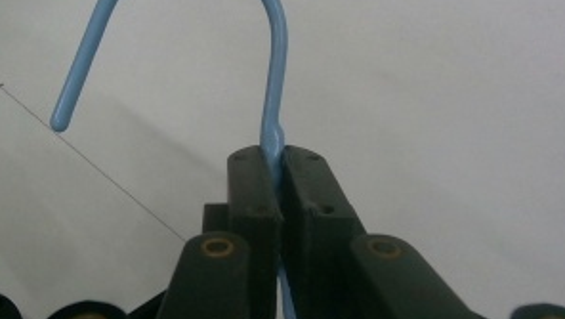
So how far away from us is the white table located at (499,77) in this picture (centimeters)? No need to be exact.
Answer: I'd estimate 21cm.
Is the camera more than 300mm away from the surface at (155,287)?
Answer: No
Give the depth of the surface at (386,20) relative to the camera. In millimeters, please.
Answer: Roughly 216mm.
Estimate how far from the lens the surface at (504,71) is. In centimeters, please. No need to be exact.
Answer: I'd say 21cm.
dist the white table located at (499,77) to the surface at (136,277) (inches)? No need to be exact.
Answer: roughly 7in
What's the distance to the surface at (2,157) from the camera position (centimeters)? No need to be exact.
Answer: Somewhere near 18cm.
